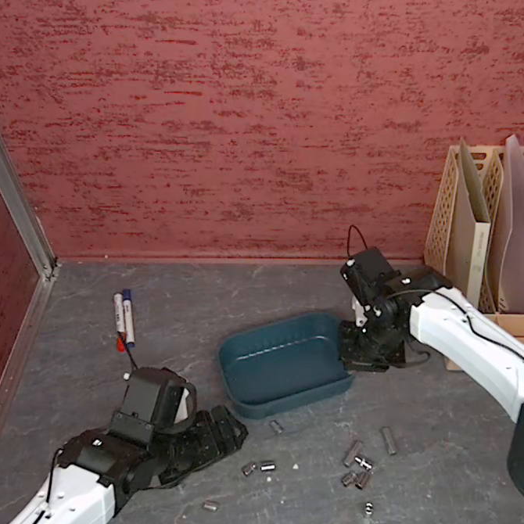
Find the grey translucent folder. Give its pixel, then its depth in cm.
(522, 249), 105.0 cm
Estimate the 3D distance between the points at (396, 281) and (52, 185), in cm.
76.8
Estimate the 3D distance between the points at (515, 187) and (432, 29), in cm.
31.2
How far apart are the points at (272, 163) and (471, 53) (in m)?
0.39
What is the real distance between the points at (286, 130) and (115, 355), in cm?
52.6
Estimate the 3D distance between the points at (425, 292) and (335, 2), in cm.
48.4
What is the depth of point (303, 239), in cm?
122.8
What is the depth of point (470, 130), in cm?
102.1
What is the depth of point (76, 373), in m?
1.05
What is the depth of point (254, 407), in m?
0.95
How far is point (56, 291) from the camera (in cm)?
121.3
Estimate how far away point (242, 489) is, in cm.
91.2
